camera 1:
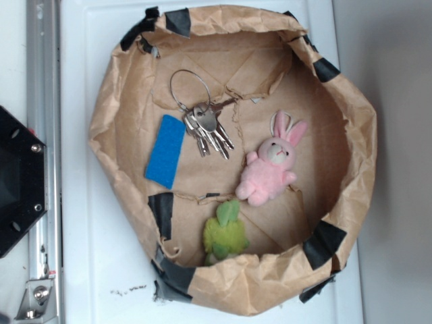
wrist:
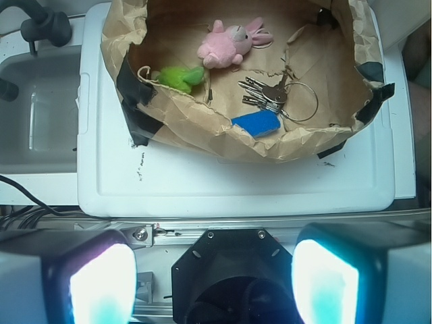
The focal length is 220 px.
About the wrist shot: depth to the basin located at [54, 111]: 370 millimetres.
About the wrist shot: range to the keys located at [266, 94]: 283 millimetres.
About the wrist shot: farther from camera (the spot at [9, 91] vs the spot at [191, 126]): The spot at [9, 91].
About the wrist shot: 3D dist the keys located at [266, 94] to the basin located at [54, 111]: 351 millimetres.
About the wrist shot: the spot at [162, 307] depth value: 270 millimetres.
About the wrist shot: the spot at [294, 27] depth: 290 millimetres.
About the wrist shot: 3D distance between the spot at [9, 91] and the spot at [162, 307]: 406 millimetres.
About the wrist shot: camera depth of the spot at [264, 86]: 286 millimetres.
